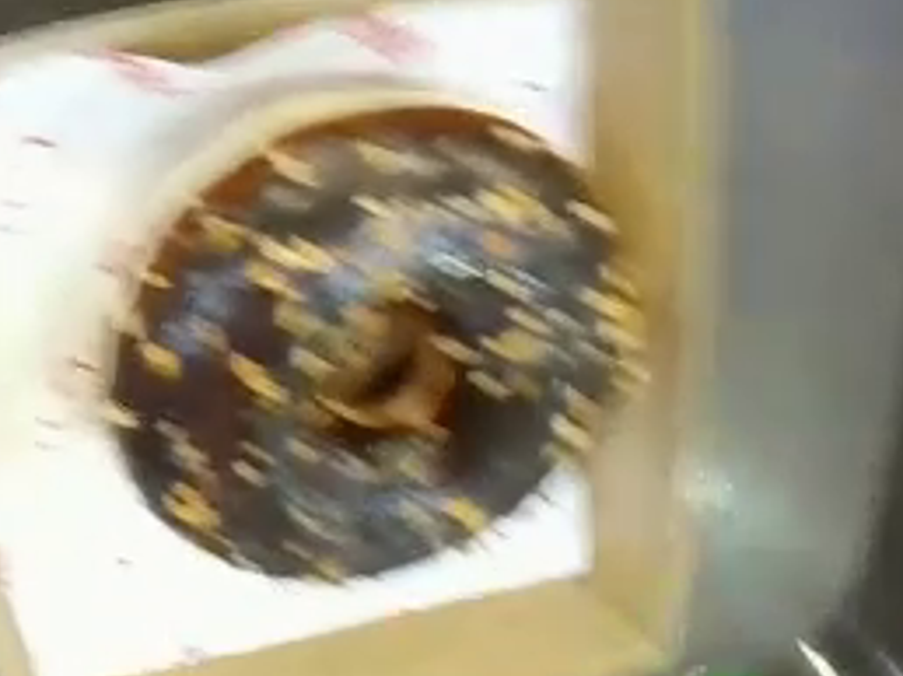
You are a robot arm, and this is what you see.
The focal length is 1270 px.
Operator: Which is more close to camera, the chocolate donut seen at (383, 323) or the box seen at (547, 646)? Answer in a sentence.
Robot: When the chocolate donut seen at (383, 323) and the box seen at (547, 646) are compared by distance to the camera, the closer is the chocolate donut.
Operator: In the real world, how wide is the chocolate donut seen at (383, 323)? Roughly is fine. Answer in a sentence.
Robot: The width of the chocolate donut seen at (383, 323) is 9 centimetres.
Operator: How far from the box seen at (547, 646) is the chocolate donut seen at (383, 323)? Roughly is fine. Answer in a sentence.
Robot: The straight-line distance between the chocolate donut seen at (383, 323) and the box seen at (547, 646) is 9 centimetres.
